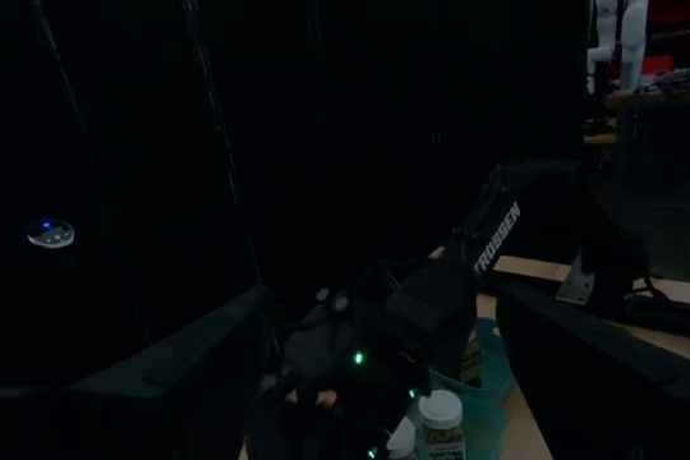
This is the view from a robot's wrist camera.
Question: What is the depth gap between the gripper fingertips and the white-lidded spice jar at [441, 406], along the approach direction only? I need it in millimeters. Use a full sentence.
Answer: For the fingertips to be even with the white-lidded spice jar at [441, 406], the arm must advance 246 mm.

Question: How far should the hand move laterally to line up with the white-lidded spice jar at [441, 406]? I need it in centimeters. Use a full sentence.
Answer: The lateral move that lines the hand up with the white-lidded spice jar at [441, 406] is 8.5 cm to the right.

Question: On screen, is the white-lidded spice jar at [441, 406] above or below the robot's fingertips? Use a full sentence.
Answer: In the photo, the white-lidded spice jar at [441, 406] is below the robot's fingertips.

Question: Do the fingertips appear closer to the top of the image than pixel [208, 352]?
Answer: Yes.

